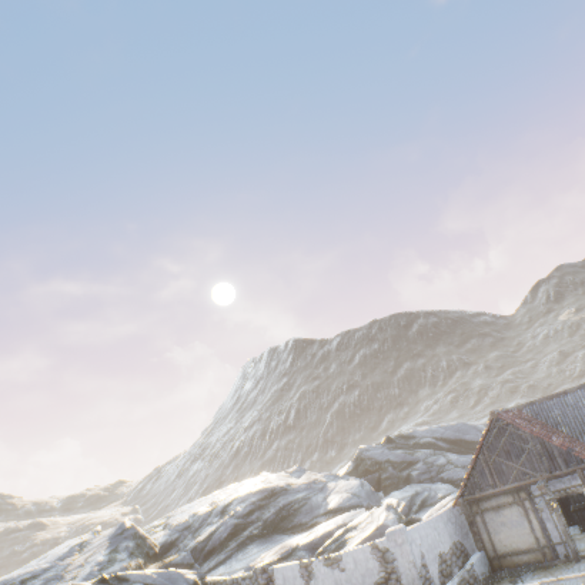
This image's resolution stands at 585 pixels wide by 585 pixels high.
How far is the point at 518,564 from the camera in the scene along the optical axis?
59.1 feet

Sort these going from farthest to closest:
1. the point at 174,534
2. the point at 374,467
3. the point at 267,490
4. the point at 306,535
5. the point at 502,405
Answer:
1. the point at 502,405
2. the point at 374,467
3. the point at 267,490
4. the point at 174,534
5. the point at 306,535

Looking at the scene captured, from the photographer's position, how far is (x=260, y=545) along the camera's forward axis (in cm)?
2672

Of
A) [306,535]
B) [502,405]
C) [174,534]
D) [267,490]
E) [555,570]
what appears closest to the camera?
[555,570]

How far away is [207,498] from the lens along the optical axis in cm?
3534

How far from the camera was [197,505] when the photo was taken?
33968 mm

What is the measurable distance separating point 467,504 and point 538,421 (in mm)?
6702

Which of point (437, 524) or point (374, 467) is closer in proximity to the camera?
point (437, 524)

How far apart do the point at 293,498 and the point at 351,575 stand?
588 inches

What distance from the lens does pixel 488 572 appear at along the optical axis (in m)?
18.3

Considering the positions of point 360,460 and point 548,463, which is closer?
point 548,463

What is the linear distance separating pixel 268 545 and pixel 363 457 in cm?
1503

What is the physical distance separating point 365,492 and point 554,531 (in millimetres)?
14896

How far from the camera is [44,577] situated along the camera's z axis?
24156 mm

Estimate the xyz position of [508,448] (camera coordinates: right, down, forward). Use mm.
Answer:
(9280, 6649, 18775)

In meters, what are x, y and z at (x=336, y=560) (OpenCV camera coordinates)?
(1.77, 10.01, 17.37)

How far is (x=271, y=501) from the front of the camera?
31.2 m

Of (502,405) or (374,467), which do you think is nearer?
(374,467)

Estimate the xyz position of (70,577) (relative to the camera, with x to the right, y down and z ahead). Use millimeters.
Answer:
(-10196, 13379, 23138)

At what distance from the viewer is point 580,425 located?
22.1m

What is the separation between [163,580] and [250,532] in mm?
8811

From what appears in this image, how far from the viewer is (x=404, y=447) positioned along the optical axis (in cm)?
3952

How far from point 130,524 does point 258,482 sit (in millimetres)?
10105
